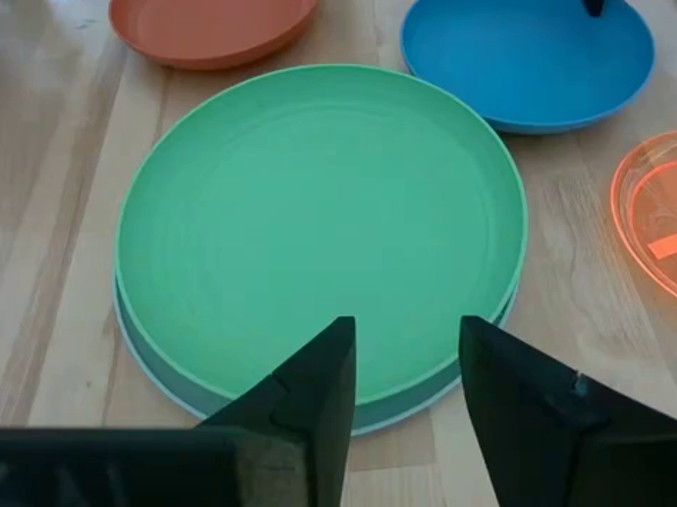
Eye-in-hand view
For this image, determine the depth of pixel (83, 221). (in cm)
~34.3 centimetres
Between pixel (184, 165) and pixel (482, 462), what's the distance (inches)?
~10.6 inches
